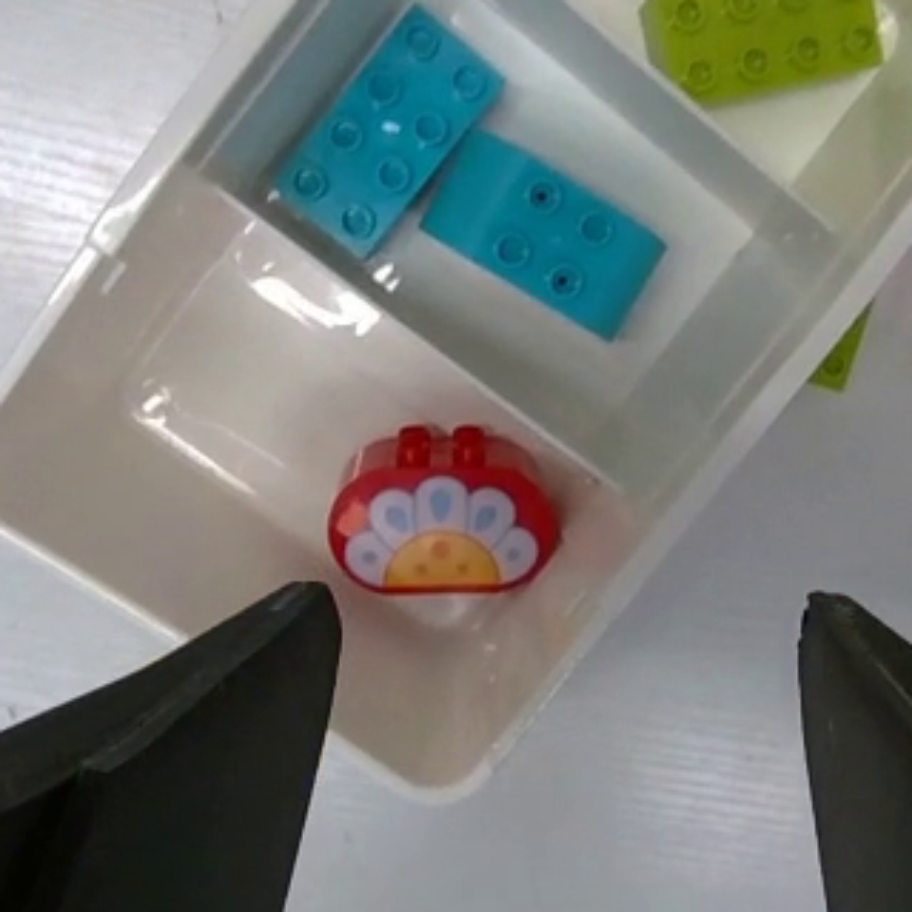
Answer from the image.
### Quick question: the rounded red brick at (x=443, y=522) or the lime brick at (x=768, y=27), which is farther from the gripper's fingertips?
lime brick

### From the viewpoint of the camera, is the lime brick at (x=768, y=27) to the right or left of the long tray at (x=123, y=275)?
right

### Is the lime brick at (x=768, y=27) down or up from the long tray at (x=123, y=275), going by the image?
up

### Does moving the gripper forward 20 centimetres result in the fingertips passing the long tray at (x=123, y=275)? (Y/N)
Y

